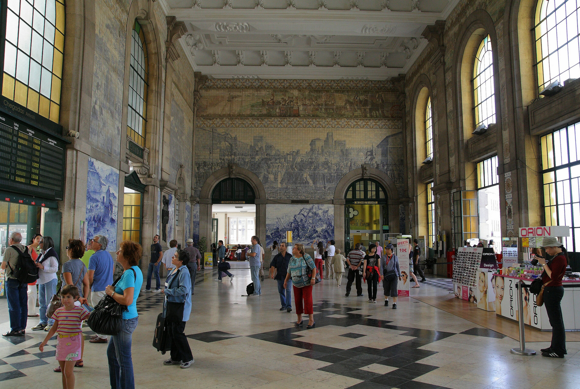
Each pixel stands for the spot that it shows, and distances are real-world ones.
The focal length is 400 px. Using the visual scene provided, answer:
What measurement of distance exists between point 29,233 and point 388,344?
804 centimetres

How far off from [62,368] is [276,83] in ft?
72.0

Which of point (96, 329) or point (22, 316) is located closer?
point (96, 329)

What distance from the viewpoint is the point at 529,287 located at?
571 cm

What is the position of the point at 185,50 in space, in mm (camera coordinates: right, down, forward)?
(-5453, -7543, 20812)

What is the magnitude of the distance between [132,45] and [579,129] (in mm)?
14261

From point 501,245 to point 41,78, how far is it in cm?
1423

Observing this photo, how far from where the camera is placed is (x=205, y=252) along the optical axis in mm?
21328

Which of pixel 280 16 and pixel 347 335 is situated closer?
pixel 347 335

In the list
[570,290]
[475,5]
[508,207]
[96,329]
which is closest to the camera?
[96,329]

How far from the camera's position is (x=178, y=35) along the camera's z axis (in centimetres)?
1777

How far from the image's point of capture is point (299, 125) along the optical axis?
77.0 ft

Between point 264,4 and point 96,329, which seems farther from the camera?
point 264,4

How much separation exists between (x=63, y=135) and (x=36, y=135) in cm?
116

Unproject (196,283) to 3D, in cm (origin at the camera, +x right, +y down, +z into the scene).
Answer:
(-334, 318, 1423)

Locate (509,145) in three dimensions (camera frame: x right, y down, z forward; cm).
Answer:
(721, -162, 1309)

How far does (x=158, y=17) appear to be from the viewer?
53.4 ft

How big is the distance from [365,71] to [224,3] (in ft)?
30.9

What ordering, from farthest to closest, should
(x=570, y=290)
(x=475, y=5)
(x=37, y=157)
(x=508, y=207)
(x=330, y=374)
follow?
(x=475, y=5) > (x=508, y=207) > (x=37, y=157) > (x=570, y=290) > (x=330, y=374)

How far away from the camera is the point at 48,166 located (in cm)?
854

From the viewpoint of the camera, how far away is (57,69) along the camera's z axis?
937cm

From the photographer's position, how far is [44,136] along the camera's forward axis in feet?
27.3

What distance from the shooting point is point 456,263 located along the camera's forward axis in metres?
10.9
